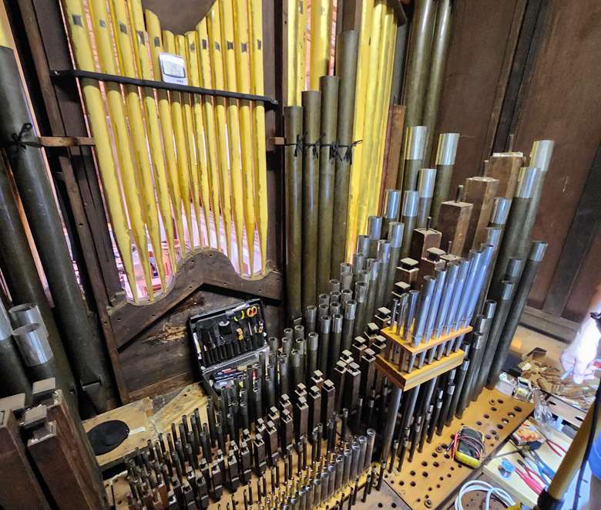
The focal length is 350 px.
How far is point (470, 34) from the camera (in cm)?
169.7
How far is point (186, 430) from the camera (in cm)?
104.0
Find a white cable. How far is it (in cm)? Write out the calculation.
Position in the image: (485, 489)
Opposite edges: (458, 494), (512, 498)
Size in pixels = sqrt((512 - 458)^2 + (498 - 494)^2) = 54 px
Actual size ≈ 17.1 cm
Distance from the camera = focal length * actual size / size in pixels = 350 * 17.1 / 54 = 110.8 cm
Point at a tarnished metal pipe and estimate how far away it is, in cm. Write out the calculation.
Position in the image: (343, 139)
Opposite edges: (334, 273), (350, 30)
Size in pixels = sqrt((350 - 334)^2 + (273 - 30)^2) = 244 px
Actual size ≈ 105.1 cm
Distance from the camera = focal length * actual size / size in pixels = 350 * 105.1 / 244 = 150.8 cm
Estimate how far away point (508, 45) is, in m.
1.57
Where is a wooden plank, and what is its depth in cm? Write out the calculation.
Position in the image: (187, 285)
Opposite edges: (110, 319), (272, 270)
Size in pixels = sqrt((272 - 110)^2 + (319 - 270)^2) = 169 px
Actual size ≈ 70.2 cm
Distance from the camera = focal length * actual size / size in pixels = 350 * 70.2 / 169 = 145.4 cm
